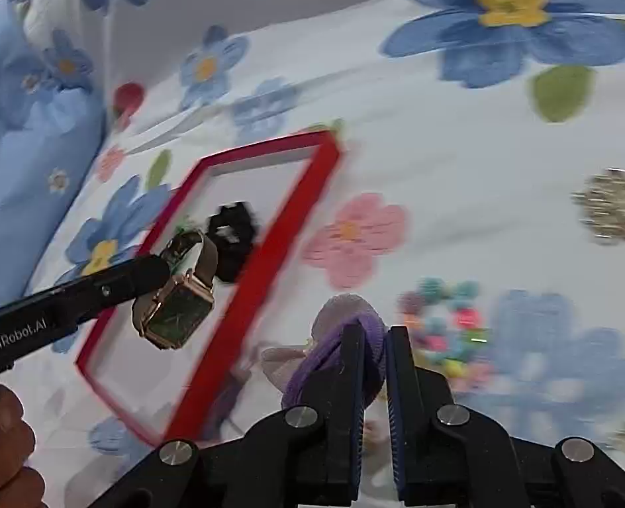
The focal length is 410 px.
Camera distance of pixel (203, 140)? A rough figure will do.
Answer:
52 cm
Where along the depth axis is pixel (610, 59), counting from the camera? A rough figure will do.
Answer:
23 cm
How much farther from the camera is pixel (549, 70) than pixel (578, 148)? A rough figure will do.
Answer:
4 cm
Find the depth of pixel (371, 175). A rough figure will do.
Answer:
31 cm
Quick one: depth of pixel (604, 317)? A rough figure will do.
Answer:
16 cm
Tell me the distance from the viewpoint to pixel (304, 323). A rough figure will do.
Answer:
26 cm
